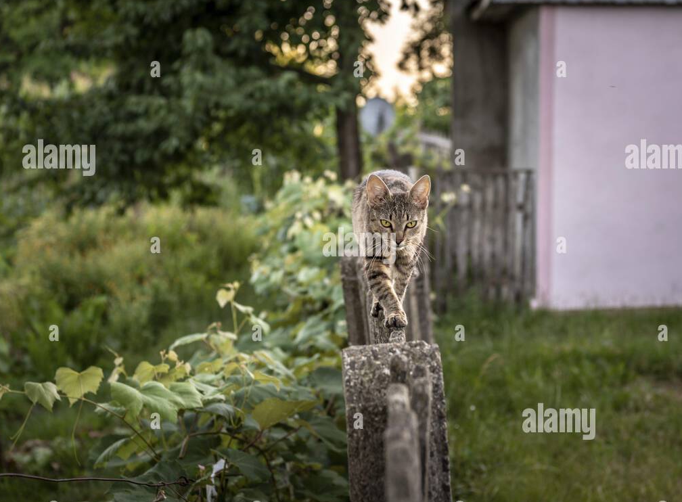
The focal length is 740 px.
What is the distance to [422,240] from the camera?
8.00ft

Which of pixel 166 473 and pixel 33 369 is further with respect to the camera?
pixel 33 369

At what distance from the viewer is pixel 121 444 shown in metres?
2.74

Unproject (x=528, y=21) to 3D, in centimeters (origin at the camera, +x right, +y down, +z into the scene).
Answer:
(239, -292, 949)

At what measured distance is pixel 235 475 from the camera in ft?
9.16

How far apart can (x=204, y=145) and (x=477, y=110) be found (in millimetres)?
3951

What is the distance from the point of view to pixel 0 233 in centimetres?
1189

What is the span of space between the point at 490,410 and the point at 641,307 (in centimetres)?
396

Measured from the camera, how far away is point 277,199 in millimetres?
6457

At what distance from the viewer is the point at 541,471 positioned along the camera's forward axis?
15.3ft

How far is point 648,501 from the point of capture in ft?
13.9

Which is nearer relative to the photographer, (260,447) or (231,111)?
(260,447)

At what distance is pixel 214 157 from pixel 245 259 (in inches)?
74.6

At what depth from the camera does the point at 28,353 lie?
27.5 feet

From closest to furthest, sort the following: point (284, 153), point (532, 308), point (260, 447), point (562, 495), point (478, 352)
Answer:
point (260, 447)
point (562, 495)
point (478, 352)
point (532, 308)
point (284, 153)

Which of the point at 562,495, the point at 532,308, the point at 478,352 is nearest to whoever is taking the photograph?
the point at 562,495

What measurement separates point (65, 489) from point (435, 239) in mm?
5037

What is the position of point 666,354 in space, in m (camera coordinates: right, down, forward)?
(2.95, 0.94, 6.64)

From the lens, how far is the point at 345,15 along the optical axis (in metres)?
8.78

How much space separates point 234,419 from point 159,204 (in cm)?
855

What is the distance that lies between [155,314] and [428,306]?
212 inches

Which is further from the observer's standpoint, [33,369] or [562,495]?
[33,369]

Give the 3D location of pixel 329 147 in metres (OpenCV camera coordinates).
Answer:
(-0.16, -1.49, 10.78)
